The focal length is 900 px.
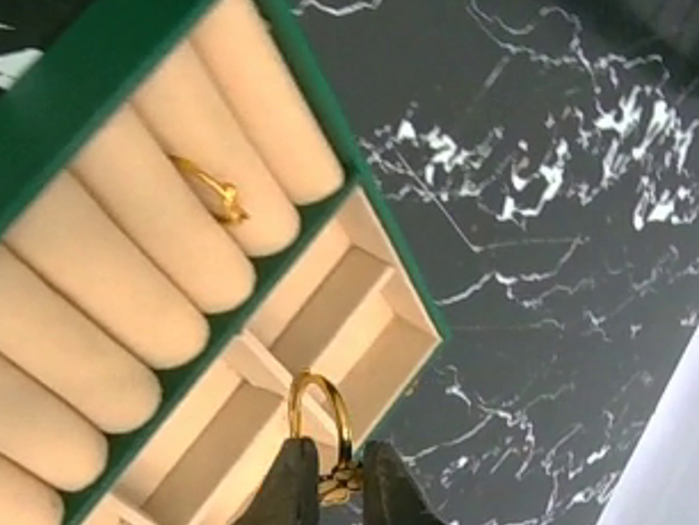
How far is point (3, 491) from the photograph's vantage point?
17.5 centimetres

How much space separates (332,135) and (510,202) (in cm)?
13.9

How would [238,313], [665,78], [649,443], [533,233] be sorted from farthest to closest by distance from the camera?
[649,443] → [665,78] → [533,233] → [238,313]

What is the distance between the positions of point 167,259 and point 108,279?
0.049 ft

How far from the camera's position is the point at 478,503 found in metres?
0.442

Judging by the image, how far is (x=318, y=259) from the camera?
0.245 meters

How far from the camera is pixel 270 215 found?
0.659ft

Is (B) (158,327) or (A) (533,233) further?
(A) (533,233)

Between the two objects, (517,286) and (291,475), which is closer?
(291,475)

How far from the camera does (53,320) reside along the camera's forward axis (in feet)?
0.554

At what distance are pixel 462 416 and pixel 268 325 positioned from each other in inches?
6.51

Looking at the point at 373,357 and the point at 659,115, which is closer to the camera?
the point at 373,357

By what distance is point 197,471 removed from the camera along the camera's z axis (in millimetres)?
234

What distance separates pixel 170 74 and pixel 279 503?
0.301 ft

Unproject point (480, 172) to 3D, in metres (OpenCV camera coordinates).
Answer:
(0.044, -0.030, 0.303)

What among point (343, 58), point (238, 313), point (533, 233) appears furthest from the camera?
point (533, 233)

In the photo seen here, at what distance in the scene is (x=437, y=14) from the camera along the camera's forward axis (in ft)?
0.816

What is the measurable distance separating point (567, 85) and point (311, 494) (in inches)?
9.65

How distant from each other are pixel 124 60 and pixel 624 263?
1.123 feet

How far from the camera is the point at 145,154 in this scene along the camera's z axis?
169mm

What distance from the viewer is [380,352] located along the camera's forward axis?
0.279 meters

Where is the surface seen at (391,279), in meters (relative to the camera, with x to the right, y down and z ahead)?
(0.012, 0.005, 0.258)

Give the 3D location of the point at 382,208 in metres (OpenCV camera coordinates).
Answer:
(0.008, -0.013, 0.225)
